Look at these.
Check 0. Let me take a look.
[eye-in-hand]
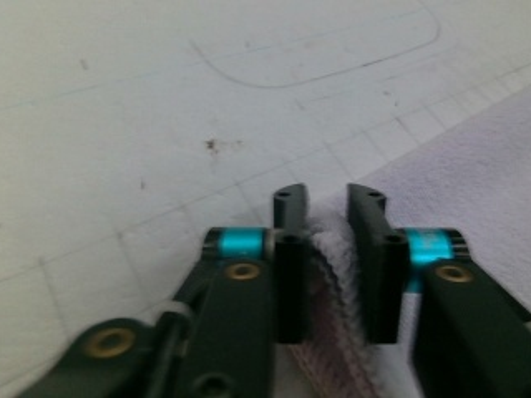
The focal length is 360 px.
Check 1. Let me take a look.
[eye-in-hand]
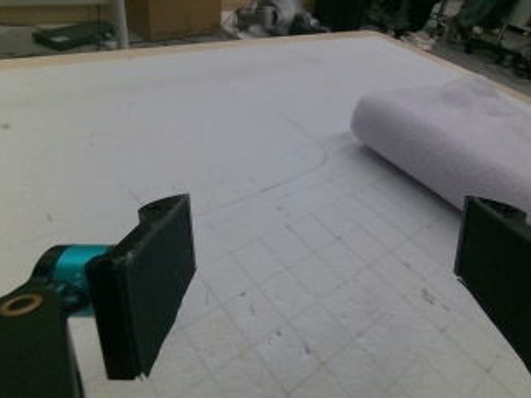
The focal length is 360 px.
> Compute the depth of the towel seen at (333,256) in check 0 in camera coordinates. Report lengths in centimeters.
8.5
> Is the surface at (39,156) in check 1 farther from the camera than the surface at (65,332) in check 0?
Yes.
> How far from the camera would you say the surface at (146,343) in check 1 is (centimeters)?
7.3
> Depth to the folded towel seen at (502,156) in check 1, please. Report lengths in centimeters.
22.0
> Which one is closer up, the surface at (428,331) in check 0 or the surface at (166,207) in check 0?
surface at (428,331) in check 0
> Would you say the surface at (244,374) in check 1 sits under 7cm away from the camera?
No.
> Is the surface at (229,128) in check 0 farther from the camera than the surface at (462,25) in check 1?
No.
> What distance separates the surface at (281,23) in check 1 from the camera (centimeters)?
233.6
